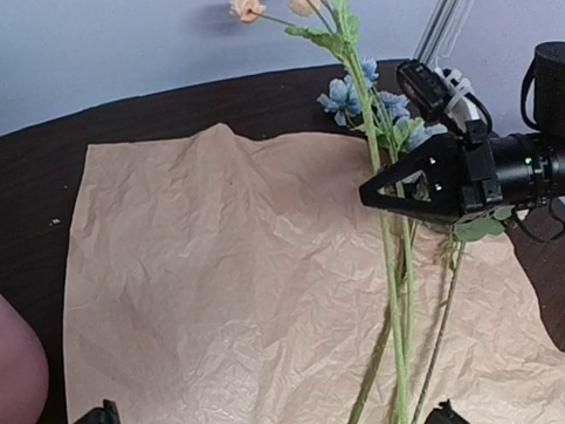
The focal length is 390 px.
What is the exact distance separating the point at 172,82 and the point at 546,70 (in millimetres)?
479

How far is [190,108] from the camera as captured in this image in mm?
516

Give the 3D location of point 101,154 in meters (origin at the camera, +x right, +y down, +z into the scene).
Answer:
(-0.212, -0.070, 0.425)

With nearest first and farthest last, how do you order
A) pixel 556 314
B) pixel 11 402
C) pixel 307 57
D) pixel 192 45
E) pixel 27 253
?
pixel 11 402
pixel 27 253
pixel 556 314
pixel 192 45
pixel 307 57

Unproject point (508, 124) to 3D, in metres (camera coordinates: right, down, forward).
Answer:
(0.467, -0.184, 0.712)

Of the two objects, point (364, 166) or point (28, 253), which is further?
point (364, 166)

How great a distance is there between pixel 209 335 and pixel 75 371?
0.374ft

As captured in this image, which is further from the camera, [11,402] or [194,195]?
[194,195]

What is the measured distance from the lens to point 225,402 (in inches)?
11.07

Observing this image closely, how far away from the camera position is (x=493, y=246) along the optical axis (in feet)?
1.52

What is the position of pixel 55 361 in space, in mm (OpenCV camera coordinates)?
(-187, 122, 271)

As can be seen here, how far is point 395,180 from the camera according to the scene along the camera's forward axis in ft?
1.00

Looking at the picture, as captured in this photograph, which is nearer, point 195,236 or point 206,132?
point 195,236

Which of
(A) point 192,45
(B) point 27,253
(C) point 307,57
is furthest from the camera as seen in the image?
(C) point 307,57

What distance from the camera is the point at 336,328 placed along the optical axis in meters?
0.35

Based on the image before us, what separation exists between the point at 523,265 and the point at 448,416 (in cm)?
48.0

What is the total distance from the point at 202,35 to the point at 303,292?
0.38 meters

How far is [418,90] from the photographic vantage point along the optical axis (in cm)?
31.3

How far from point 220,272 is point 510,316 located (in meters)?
0.33

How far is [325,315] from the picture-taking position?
0.35 meters

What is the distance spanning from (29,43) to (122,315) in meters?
0.34

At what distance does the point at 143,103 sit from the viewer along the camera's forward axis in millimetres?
505

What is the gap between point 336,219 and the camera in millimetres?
416
